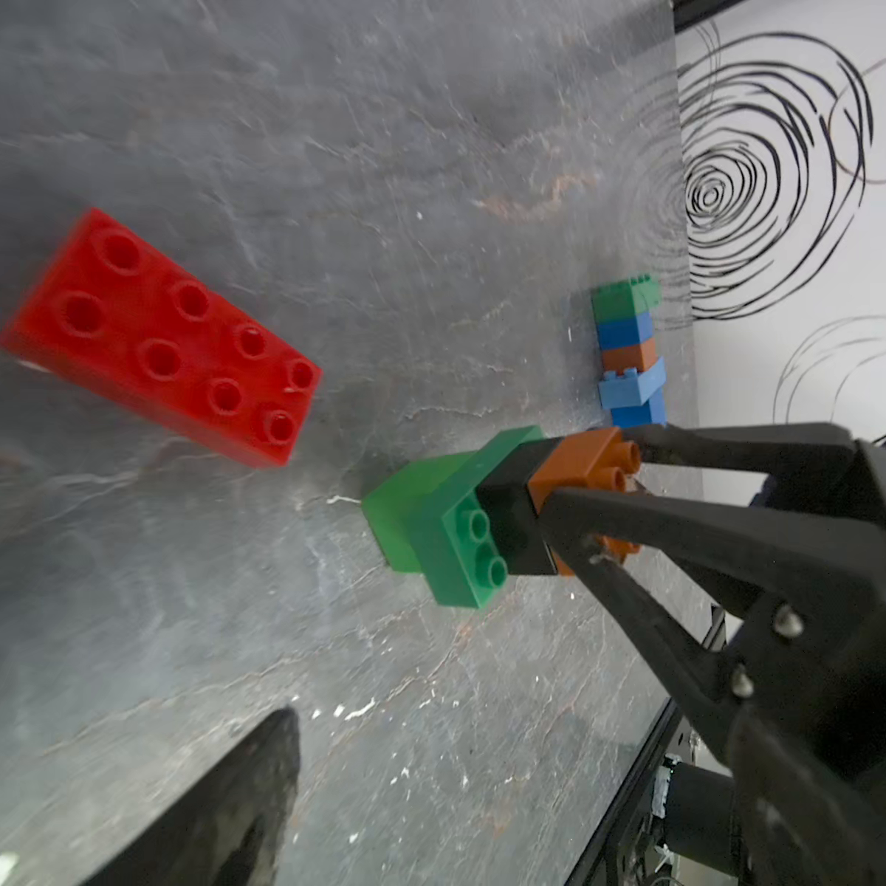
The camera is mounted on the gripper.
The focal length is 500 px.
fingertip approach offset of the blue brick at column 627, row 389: 281 mm
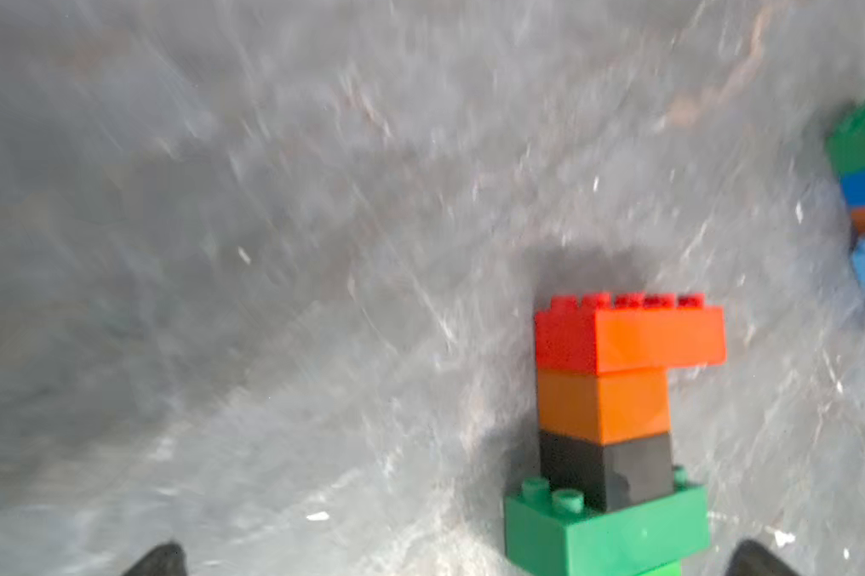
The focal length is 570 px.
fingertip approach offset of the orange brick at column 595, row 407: 76 mm
